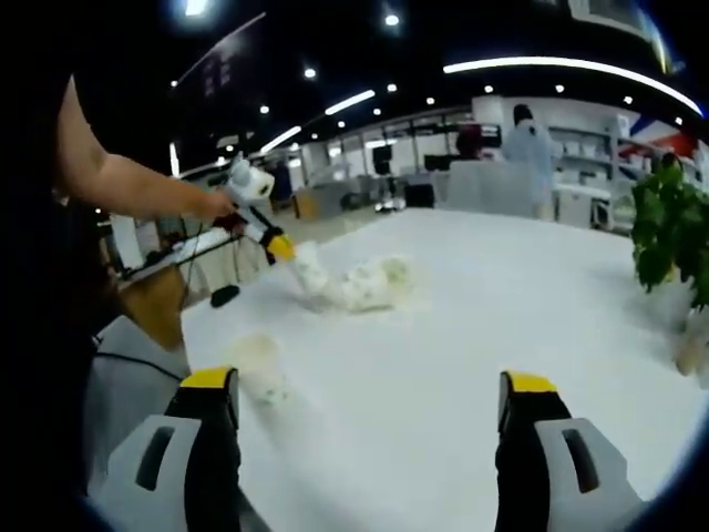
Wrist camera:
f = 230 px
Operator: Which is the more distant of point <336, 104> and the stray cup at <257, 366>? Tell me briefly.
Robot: Looks like point <336, 104>.
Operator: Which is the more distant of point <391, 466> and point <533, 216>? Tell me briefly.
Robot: Looks like point <533, 216>.
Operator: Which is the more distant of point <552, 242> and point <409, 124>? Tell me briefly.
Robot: Looks like point <409, 124>.
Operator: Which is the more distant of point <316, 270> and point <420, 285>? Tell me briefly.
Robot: Looks like point <420, 285>.
